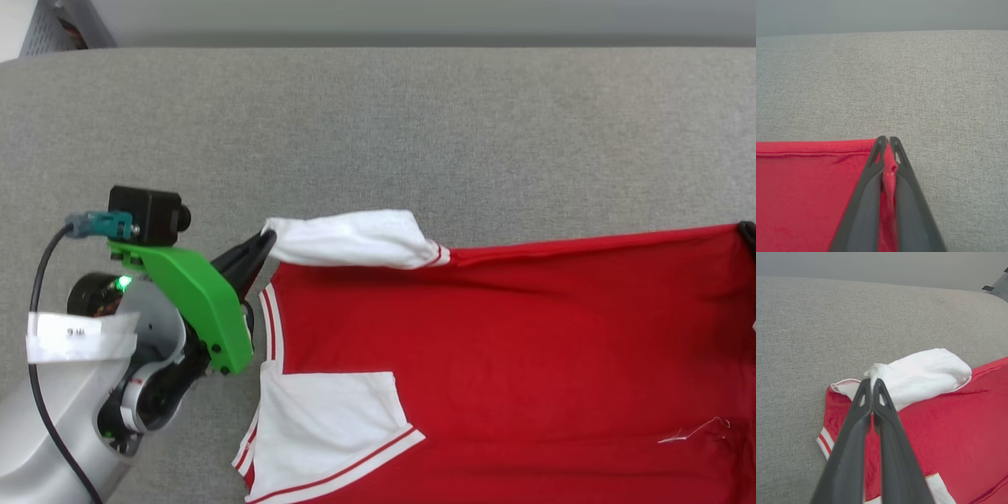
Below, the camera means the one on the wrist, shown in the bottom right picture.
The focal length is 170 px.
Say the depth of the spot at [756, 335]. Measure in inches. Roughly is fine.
8 inches.

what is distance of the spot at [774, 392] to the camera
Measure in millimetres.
190 millimetres.

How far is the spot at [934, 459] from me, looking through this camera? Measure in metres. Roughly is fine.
0.23 metres.

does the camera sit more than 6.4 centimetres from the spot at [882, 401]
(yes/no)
Yes.

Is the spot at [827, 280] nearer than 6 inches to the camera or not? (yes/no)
No.

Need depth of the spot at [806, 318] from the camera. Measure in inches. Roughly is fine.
10 inches.

